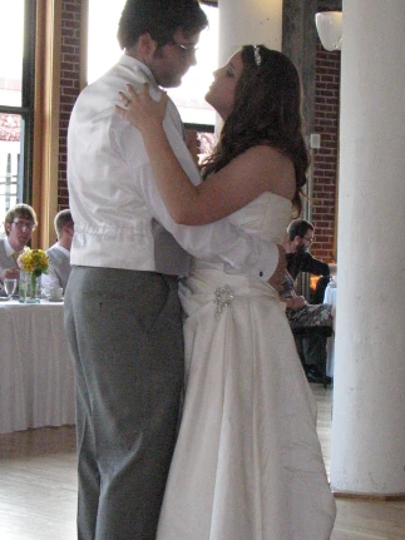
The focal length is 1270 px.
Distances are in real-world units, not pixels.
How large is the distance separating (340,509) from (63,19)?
590 cm

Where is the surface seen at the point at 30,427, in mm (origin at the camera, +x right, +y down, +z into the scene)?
(-992, 912, 7317)

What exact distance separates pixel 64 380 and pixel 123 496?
4517 millimetres

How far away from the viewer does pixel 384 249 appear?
543 cm

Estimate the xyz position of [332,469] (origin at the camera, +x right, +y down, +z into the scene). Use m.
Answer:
(0.58, 0.88, 5.62)

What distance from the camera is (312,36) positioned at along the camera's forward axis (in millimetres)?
11556

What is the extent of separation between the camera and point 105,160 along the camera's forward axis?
9.80 ft

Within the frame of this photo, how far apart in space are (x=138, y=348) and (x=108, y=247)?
25 cm

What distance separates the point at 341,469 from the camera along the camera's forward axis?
554 cm

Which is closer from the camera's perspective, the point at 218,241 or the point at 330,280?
the point at 218,241

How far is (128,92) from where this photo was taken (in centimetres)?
299

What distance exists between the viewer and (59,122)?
10.1 metres

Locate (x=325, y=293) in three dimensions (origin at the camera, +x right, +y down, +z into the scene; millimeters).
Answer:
(992, 193, 10285)

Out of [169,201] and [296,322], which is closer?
[169,201]

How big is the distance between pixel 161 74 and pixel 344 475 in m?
2.85

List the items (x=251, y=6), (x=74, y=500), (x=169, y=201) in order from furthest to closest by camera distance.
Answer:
(x=251, y=6) → (x=74, y=500) → (x=169, y=201)

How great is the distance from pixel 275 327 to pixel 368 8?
2678 millimetres

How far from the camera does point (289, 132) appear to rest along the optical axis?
3121 mm

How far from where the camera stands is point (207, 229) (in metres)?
2.99

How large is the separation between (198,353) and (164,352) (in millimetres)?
91

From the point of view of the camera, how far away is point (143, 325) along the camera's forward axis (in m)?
3.01

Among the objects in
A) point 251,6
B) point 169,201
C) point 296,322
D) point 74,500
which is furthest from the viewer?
point 296,322
